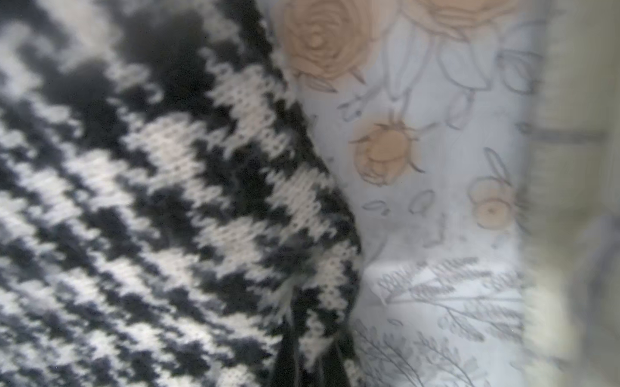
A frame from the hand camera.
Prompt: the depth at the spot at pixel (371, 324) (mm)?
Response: 122

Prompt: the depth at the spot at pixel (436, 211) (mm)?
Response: 96

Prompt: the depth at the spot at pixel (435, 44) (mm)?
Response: 77

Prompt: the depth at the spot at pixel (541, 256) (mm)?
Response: 90

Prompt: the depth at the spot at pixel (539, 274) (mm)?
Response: 91

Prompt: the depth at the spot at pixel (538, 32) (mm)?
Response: 71

